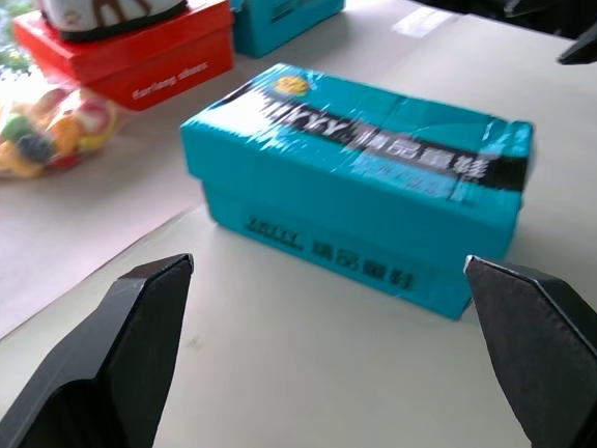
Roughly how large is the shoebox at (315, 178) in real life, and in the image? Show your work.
Real size ≈ 21.9 cm
Edges: (184, 147), (514, 226)
Size in pixels = √((514 - 184)² + (226 - 147)²) = 339 px
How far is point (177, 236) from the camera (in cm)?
33.2
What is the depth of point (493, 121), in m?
0.285
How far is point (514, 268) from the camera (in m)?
0.088
